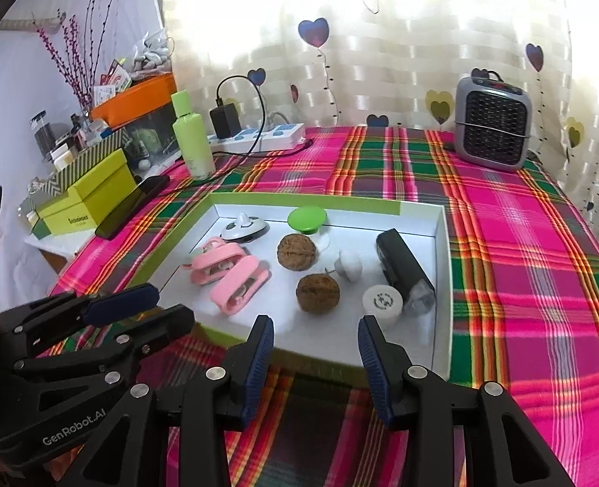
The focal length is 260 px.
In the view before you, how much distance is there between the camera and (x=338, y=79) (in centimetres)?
44.7

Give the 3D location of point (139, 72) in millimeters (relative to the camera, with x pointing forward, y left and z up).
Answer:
(411, 362, 387)

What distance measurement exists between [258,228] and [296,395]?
15.1cm

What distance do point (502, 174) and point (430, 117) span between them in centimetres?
23.1

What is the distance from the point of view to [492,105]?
0.239 meters

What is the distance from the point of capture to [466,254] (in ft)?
0.632

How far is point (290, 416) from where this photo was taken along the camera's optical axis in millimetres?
129

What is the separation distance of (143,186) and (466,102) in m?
0.536

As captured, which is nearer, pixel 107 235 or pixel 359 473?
pixel 359 473

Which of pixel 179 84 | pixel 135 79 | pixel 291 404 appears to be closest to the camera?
pixel 291 404

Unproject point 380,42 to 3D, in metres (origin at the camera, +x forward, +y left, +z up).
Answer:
(0.373, -0.146, 0.385)

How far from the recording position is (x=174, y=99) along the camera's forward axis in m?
0.323

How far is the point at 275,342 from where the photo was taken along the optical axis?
0.169 metres

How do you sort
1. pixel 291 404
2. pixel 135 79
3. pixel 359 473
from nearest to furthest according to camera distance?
1. pixel 359 473
2. pixel 291 404
3. pixel 135 79

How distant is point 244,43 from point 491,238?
59.9 centimetres

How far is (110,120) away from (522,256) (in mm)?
807

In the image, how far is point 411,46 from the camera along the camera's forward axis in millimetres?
364

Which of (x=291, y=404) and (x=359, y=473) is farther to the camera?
(x=291, y=404)

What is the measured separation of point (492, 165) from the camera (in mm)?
291

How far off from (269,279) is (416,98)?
0.473 metres

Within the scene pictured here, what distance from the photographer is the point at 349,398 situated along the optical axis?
0.131m

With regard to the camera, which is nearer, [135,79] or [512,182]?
[512,182]

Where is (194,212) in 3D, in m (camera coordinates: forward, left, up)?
(0.260, 0.111, 0.033)
